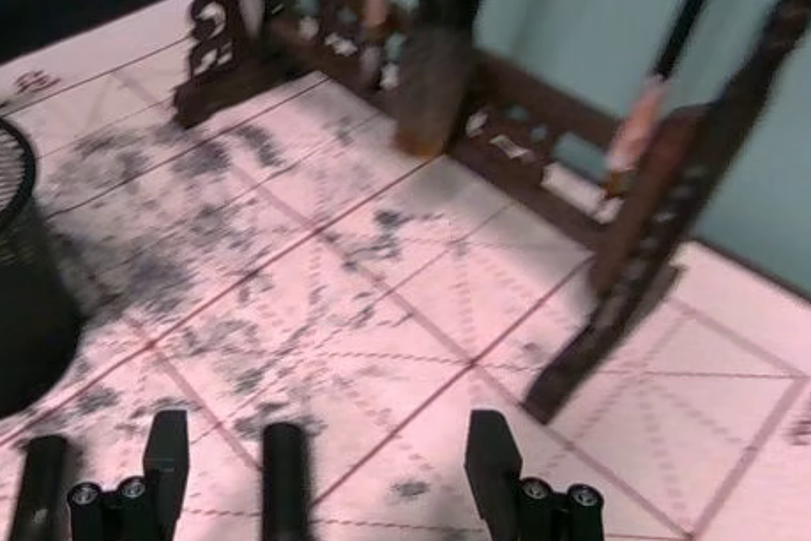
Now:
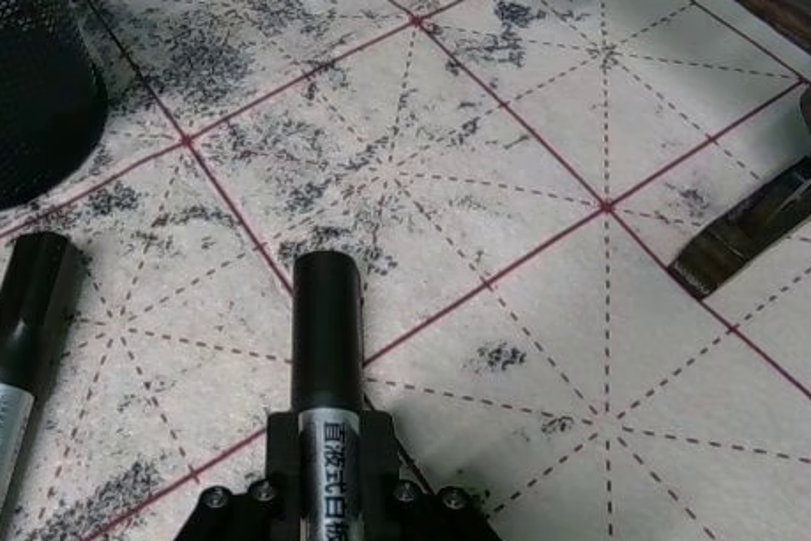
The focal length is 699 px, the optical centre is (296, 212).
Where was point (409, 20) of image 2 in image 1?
[313, 230]
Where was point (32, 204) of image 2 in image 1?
[29, 410]
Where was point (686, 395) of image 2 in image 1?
hidden
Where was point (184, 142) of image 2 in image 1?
[149, 345]
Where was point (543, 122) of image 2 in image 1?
[420, 302]
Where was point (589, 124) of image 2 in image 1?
[453, 301]
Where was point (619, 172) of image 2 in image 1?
[479, 335]
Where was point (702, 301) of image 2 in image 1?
[548, 427]
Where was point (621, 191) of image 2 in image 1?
[481, 350]
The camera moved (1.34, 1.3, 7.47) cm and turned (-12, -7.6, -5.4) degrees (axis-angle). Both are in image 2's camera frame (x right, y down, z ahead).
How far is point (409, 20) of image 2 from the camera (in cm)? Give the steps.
Same point in image 1: (313, 230)
Lens distortion: small
Without the rotation = (313, 230) rotated by (12, 7.6, 5.4) degrees = (413, 88)
Parallax in y = 88 - 20 = 68 px
Pixels from centre = 88 - 212 = -124 px
Depth = (focal length * move down - pixels from centre * move ahead) / parallax = (699 * 1.3 - (-124) * 7.47) / 68 = (908.7 - (-926.28)) / 68 = 1834.98 / 68 = 27.0 cm
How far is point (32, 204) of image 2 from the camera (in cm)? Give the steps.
Same point in image 1: (29, 410)
Lens distortion: small
Without the rotation = (29, 410) rotated by (12, 7.6, 5.4) degrees = (128, 234)
Parallax in x = 128 - 32 = 96 px
Pixels from centre = 128 - 296 = -168 px
Depth = (focal length * move right - pixels from centre * move ahead) / parallax = (699 * 1.34 - (-168) * 7.47) / 96 = (936.66 - (-1254.96)) / 96 = 2191.62 / 96 = 22.8 cm
